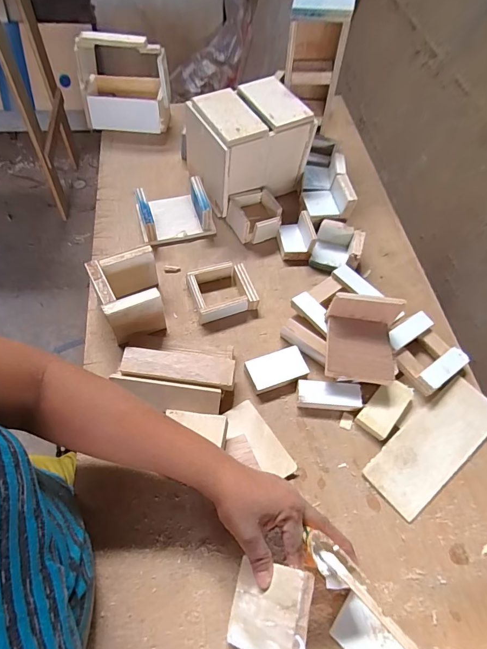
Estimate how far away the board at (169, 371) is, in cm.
48.9
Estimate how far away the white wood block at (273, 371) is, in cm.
51.3
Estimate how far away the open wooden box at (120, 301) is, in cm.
53.4
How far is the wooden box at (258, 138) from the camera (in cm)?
65.0
